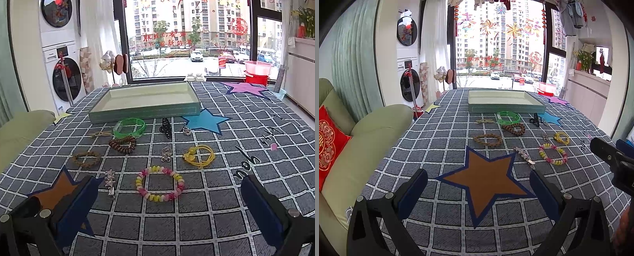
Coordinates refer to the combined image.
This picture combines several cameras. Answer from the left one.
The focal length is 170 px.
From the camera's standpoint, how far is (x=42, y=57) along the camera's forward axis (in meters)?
0.96

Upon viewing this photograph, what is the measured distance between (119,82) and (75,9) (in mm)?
1237

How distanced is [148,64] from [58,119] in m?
1.94

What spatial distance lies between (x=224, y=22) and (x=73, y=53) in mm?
1903

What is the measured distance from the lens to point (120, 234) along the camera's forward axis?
172 millimetres

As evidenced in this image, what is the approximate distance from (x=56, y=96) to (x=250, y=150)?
1.74 meters

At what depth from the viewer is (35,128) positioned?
638 mm

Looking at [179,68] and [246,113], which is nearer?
[246,113]

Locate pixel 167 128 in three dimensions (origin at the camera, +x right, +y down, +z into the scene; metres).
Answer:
(0.020, 0.002, 0.346)

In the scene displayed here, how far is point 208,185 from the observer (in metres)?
0.23

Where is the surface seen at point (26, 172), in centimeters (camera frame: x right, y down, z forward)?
(-28.5, 9.4, 27.7)

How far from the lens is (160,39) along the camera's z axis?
2035 millimetres

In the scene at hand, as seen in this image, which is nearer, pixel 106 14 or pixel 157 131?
pixel 157 131

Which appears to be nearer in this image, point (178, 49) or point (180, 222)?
point (180, 222)

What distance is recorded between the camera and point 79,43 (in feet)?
5.93

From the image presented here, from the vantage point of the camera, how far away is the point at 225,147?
0.968ft

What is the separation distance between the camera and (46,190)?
234 millimetres
